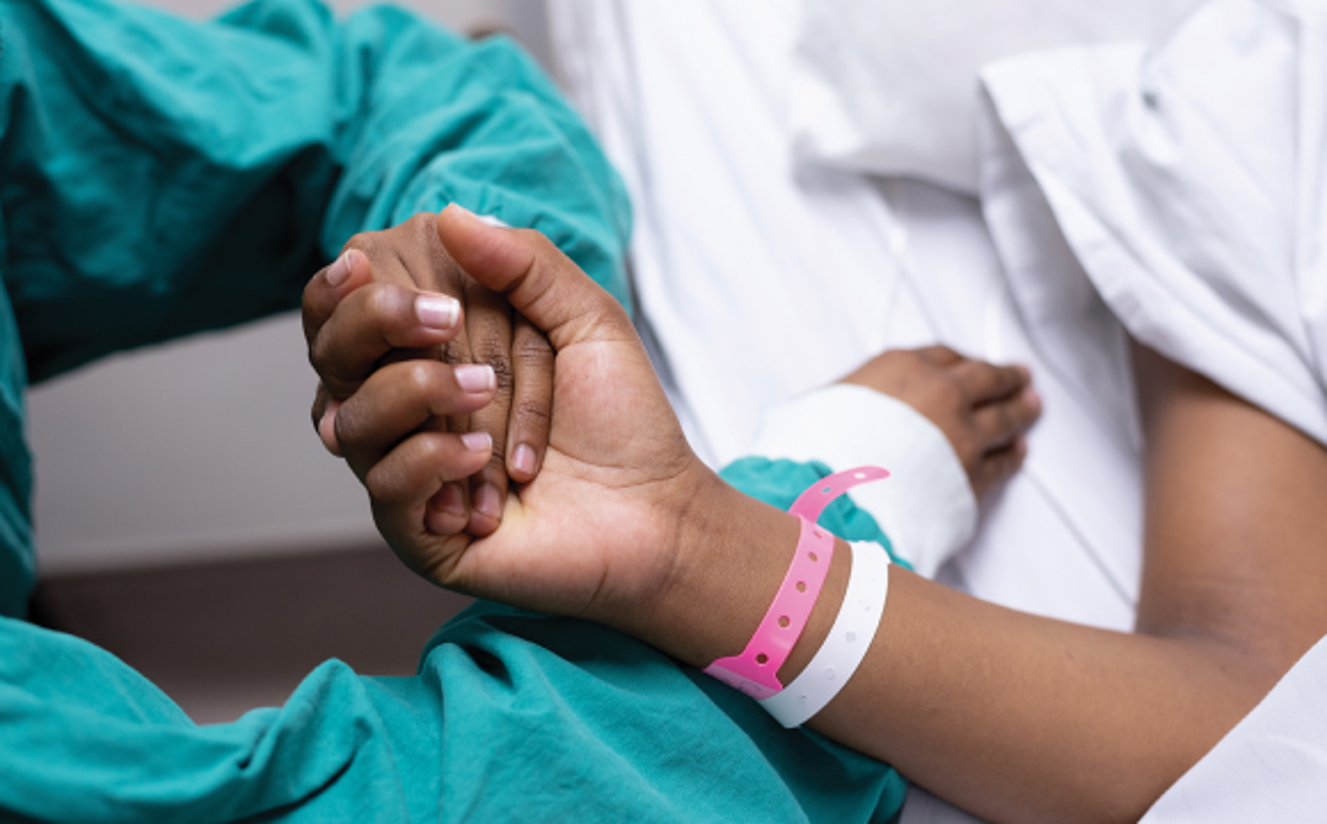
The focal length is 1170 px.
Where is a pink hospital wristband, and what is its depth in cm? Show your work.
Location: (792, 591)
Edges: (744, 692), (849, 470)
Size in the image = √((849 - 744)² + (692 - 470)²) = 246 px
Real size ≈ 6.5 cm
Distance = focal length · real size / size in the image = 1170 · 6.5 / 246 = 30.9 cm
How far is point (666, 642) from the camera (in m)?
0.31
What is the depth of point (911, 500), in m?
0.39
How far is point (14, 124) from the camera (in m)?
0.38
